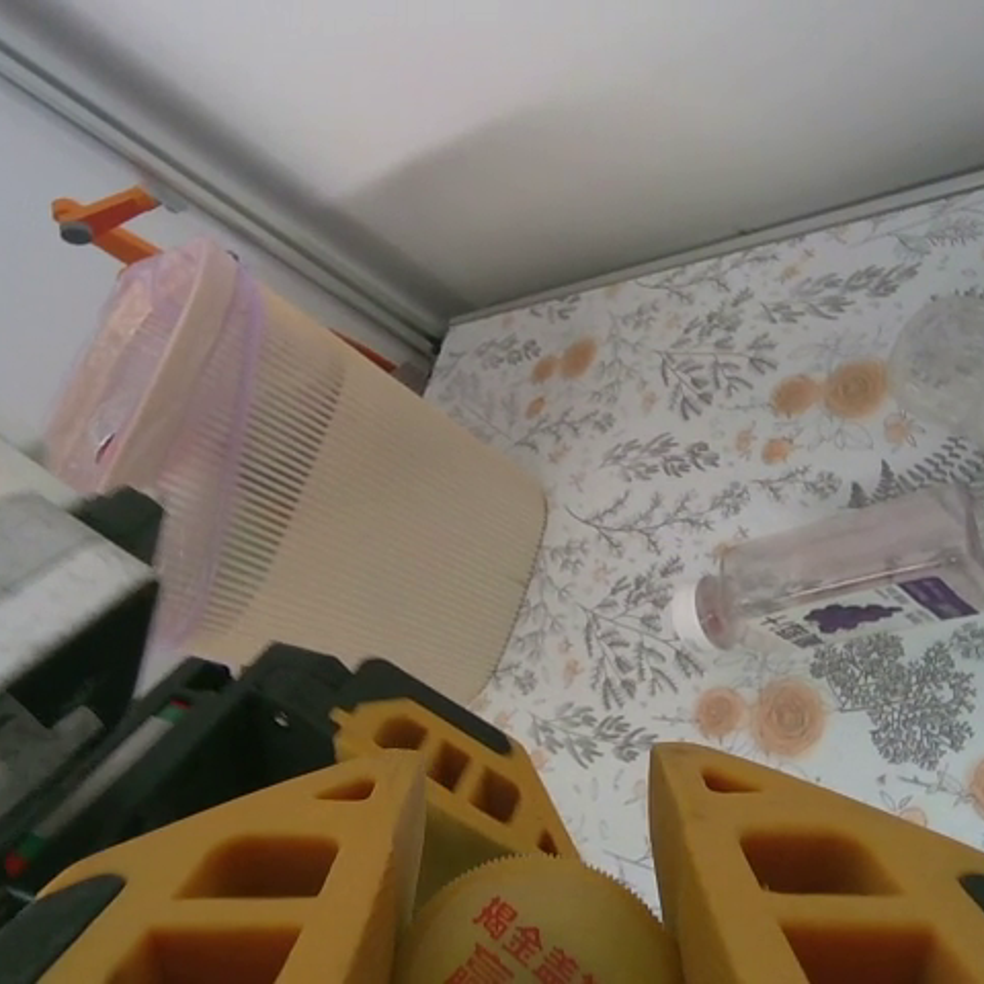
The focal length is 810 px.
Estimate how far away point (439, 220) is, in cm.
79.3
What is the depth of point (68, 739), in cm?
13.2
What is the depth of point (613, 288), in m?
0.688
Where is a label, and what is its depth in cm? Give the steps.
Position in the image: (911, 603)
Opposite edges: (772, 633), (956, 594)
Size in pixels = √((956 - 772)² + (633 - 594)²) = 188 px
Physical size ≈ 8.7 cm
Depth = focal length · physical size / size in pixels = 810 · 8.7 / 188 = 37.5 cm
